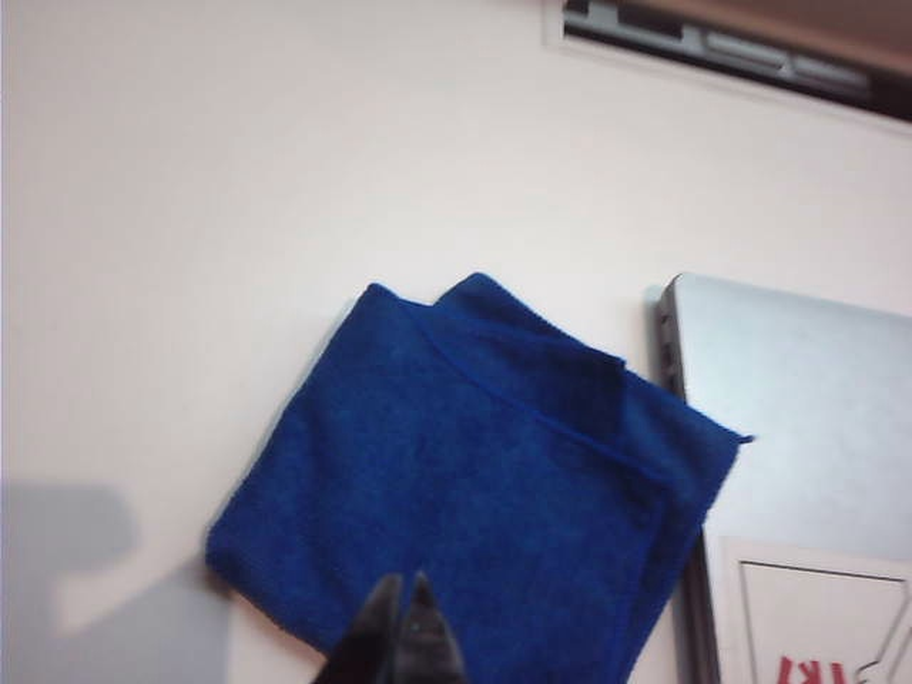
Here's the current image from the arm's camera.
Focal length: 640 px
Is the laptop near 800,573 sitting left or right of the fingertips?
Answer: right
